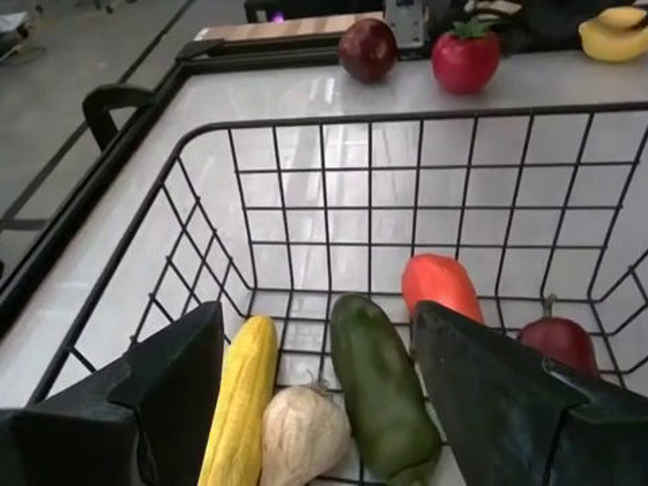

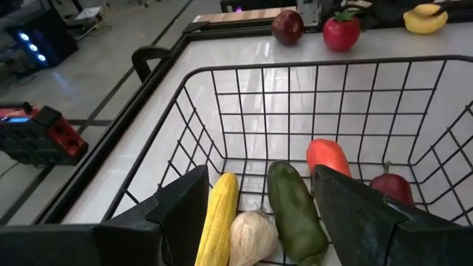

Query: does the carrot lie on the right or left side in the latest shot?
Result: right
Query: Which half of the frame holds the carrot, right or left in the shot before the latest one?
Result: right
